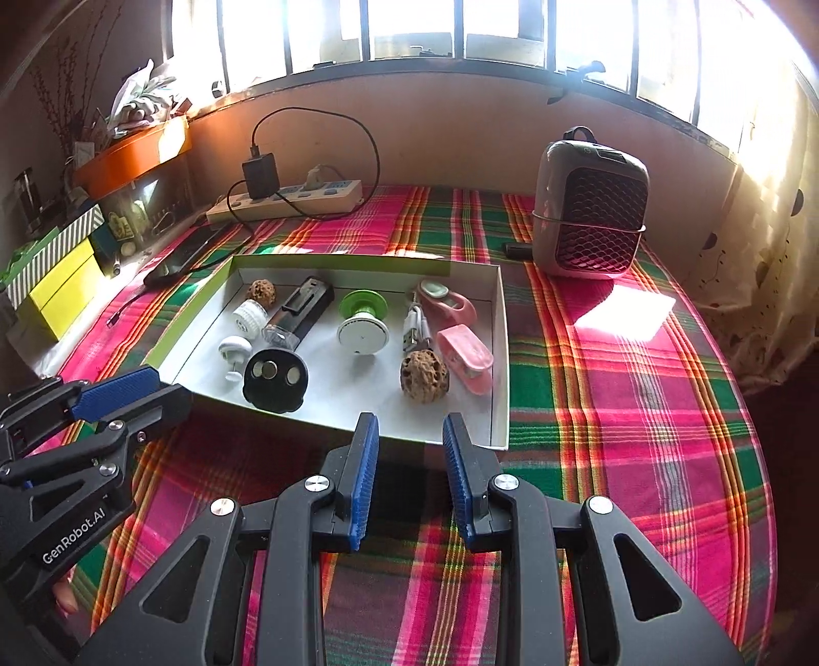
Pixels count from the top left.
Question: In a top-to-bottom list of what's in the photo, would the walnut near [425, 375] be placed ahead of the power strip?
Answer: no

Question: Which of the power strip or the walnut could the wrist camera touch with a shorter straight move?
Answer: the walnut

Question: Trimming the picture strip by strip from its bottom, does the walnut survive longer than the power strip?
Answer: no

